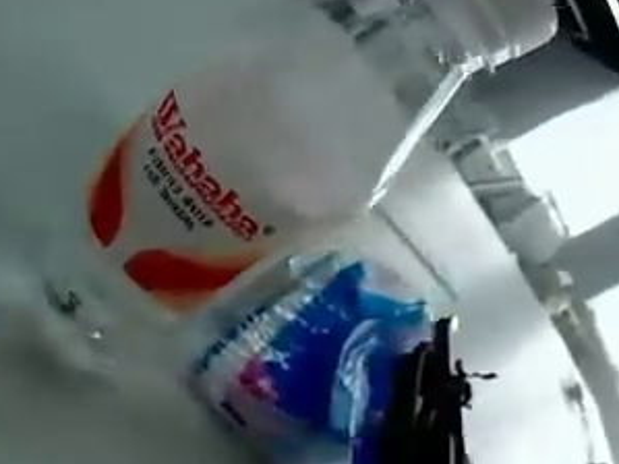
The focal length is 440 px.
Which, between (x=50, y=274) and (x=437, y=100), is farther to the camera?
(x=50, y=274)

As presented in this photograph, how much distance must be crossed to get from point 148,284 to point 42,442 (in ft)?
0.24

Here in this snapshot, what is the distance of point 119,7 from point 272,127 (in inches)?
11.25

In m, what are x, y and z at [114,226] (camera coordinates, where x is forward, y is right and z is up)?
(0.101, -0.048, 0.003)

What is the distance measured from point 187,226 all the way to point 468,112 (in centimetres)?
334.8

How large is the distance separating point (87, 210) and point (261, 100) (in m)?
0.06

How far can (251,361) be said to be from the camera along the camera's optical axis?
7.74 inches

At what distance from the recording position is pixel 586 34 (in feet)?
13.94

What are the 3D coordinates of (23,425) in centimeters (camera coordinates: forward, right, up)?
(11.3, -9.9, -5.7)

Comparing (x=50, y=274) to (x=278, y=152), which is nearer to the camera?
(x=278, y=152)

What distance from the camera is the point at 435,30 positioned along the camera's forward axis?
0.08 meters

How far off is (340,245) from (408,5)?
0.28 metres

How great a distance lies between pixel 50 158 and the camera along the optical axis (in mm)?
179

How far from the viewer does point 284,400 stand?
195 millimetres

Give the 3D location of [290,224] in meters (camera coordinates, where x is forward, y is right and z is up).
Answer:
(0.094, -0.004, 0.002)

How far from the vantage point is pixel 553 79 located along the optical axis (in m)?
4.45

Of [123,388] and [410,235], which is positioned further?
[410,235]

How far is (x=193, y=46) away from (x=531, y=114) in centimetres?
484.3

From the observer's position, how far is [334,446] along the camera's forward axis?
0.17 m

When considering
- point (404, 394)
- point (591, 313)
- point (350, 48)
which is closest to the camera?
point (350, 48)

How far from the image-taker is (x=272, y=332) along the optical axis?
21.3 centimetres

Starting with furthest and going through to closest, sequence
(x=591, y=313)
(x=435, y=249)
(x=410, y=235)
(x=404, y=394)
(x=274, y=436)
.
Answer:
(x=591, y=313), (x=435, y=249), (x=410, y=235), (x=274, y=436), (x=404, y=394)

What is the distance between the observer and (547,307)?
77.72 inches
